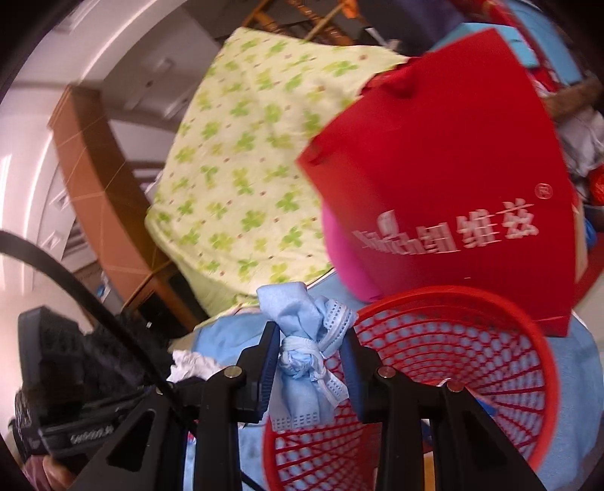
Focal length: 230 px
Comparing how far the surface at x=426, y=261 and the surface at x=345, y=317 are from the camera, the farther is the surface at x=426, y=261.
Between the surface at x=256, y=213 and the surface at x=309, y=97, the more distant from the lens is the surface at x=256, y=213.
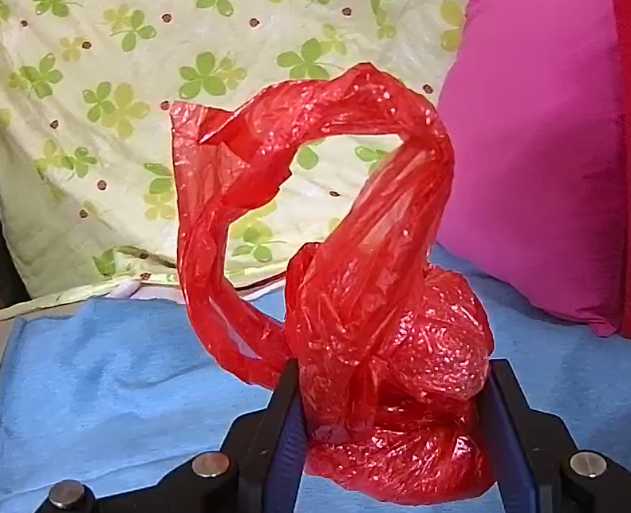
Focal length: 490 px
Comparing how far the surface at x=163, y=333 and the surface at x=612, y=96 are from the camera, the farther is the surface at x=163, y=333.
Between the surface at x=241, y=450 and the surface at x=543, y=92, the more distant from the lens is the surface at x=543, y=92.
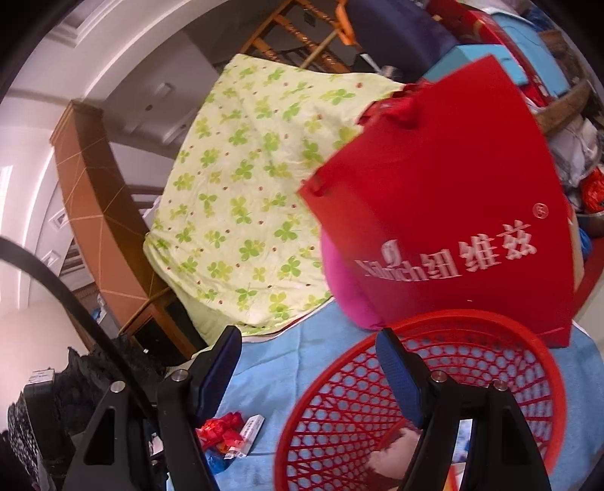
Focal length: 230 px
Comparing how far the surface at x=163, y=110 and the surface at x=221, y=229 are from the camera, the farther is the surface at x=163, y=110.
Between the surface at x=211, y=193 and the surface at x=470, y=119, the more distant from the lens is the surface at x=211, y=193.
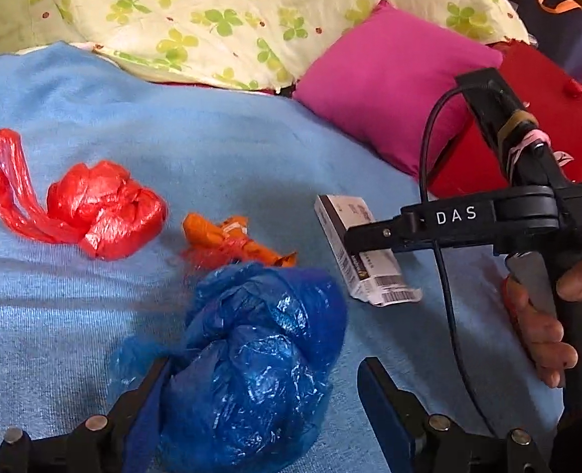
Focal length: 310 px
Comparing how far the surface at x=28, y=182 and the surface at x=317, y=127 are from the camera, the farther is the surface at x=317, y=127.
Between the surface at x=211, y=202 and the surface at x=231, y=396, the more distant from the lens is the surface at x=211, y=202.
